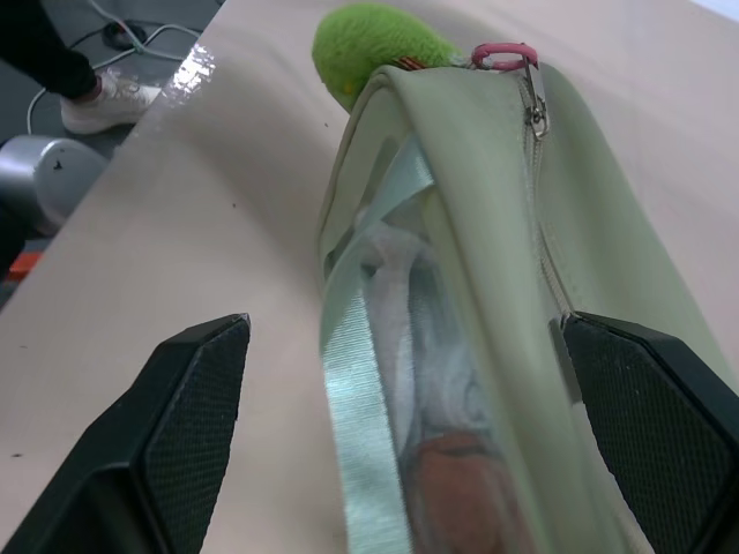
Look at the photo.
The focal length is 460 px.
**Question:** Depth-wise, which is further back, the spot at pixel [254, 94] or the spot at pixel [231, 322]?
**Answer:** In terms of distance to the camera, between the spot at pixel [254, 94] and the spot at pixel [231, 322] the larger belongs to the spot at pixel [254, 94].

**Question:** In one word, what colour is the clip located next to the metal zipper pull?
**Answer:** Pink

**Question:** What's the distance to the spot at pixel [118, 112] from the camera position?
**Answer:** Relative to the camera, the spot at pixel [118, 112] sits at a depth of 99.6 cm.

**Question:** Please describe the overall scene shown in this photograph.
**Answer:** A pale green zippered bag with a clear panel and a light, shiny strap rests on a light-coloured surface, with two dark gripper fingers at the lower edges of the view. A bright green fuzzy item and a pink clip are at the far end of the bag. In the upper left background, a person's white shoe and some cables are visible on a dark floor.

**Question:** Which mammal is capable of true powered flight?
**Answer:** The bat

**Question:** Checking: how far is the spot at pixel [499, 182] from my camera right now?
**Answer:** The spot at pixel [499, 182] is at a depth of 11.1 cm.

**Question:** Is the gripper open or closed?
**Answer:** It is open.

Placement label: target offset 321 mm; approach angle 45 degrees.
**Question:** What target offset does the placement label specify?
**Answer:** 321 mm

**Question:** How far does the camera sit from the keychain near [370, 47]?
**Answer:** In this image, the depth of the keychain near [370, 47] is roughly 15.8 cm.

